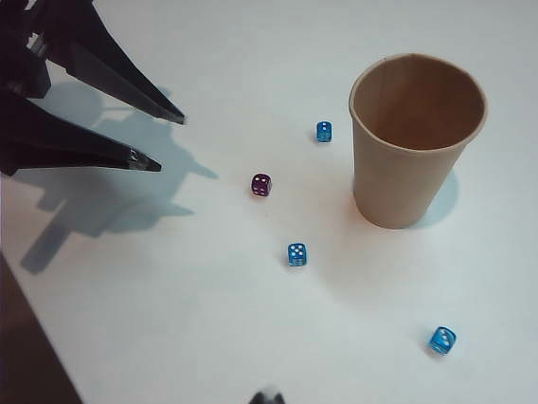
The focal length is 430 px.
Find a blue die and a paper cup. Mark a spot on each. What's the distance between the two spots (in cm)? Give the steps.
Blue die: at (442, 339), depth ≈ 25.0 cm
Paper cup: at (418, 108), depth ≈ 28.0 cm
Offset in the image plane ≈ 14.2 cm
Depth offset = 28.0 - 25.0 = 3.0 cm
Distance = sqrt(offset in the image plane^2 + depth offset^2) = sqrt(14.2^2 + 3.0^2) = 14.5 cm
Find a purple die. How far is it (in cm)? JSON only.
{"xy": [261, 182], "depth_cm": 31.0}
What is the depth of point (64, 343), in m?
0.263
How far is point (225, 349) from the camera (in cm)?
26.0
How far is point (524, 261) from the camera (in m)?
0.288
